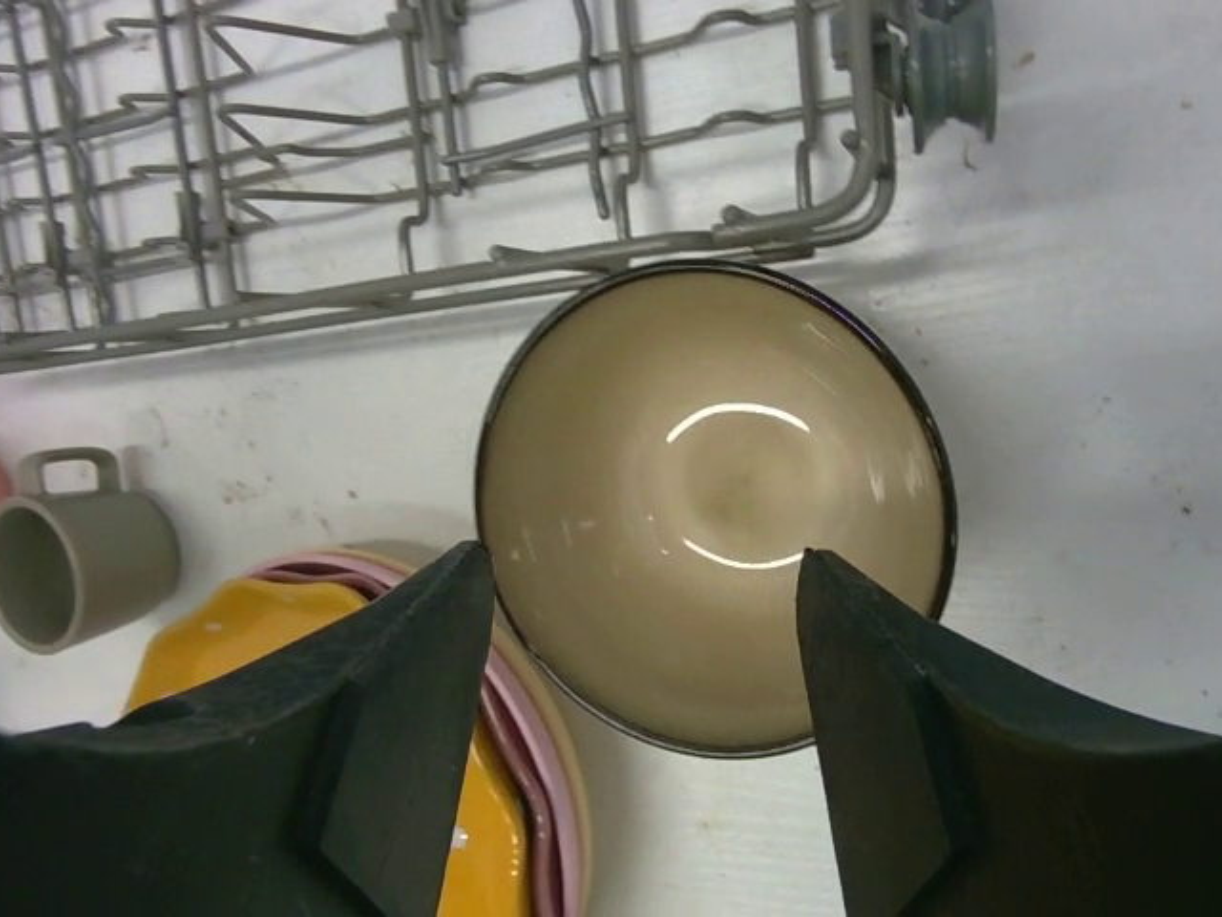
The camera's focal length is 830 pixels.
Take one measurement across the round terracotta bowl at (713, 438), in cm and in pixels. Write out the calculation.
Real size ≈ 12.8 cm
Opposite edges: (540, 664), (873, 336)
Size in the image = √((873 - 540)² + (664 - 336)²) = 467 px
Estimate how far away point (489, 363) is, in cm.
30.3
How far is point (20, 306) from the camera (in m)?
0.393
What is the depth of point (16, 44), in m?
0.361
